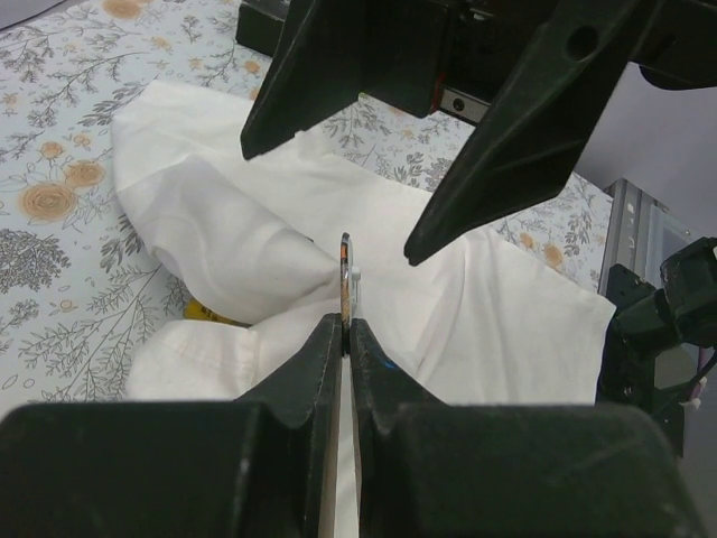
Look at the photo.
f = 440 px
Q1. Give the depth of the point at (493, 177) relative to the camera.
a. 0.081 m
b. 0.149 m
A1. b

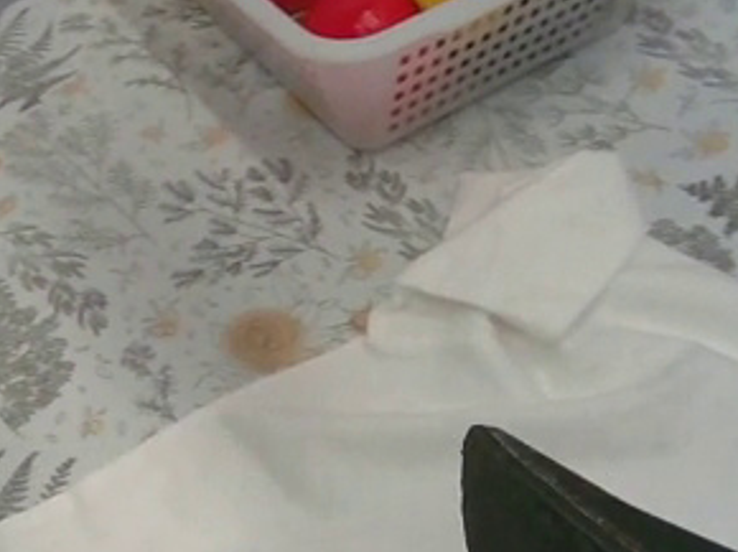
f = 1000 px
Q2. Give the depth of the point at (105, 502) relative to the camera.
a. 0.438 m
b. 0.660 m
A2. a

